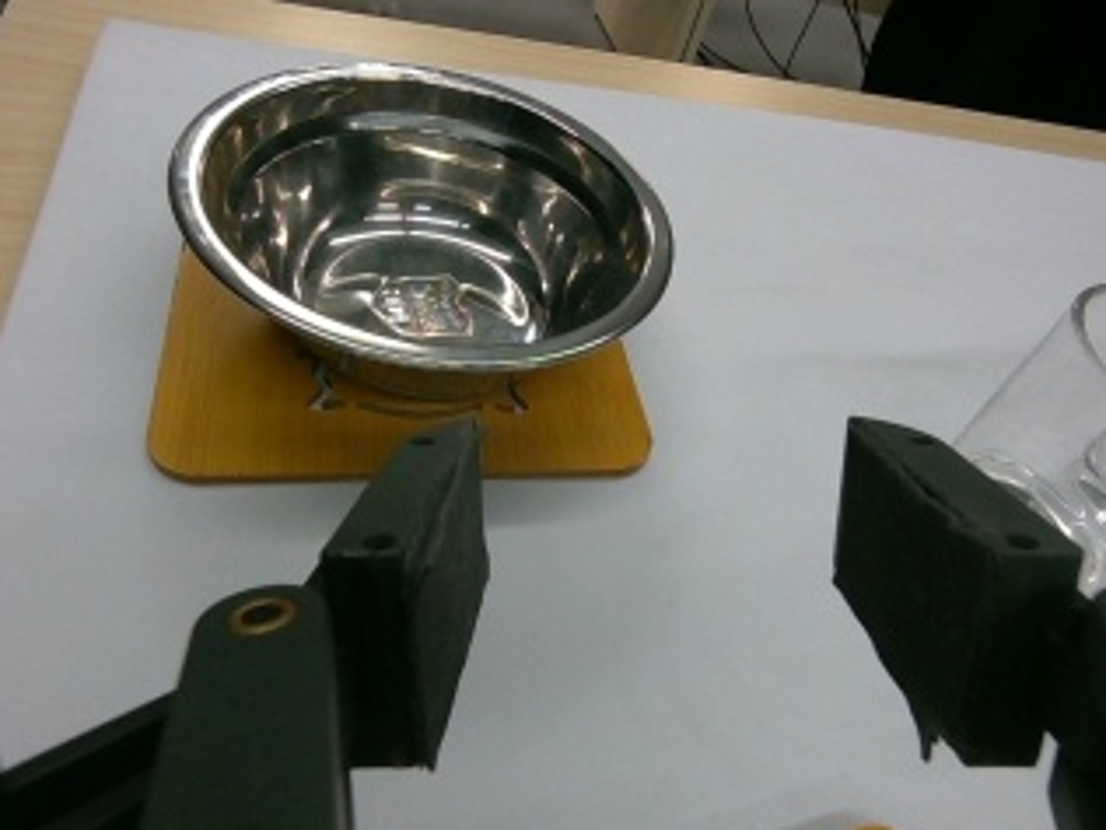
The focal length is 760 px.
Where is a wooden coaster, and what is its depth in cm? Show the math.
Position in the image: (260, 418)
Opposite edges: (163, 361), (642, 463)
Size in pixels = √((642 - 163)² + (463 - 361)²) = 490 px
Actual size ≈ 14.0 cm
Depth = focal length × actual size / size in pixels = 760 × 14.0 / 490 = 21.7 cm
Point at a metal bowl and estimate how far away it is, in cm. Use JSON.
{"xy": [407, 208], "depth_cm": 26.0}
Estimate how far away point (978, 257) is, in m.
0.38
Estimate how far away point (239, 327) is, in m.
0.23
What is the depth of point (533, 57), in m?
0.44
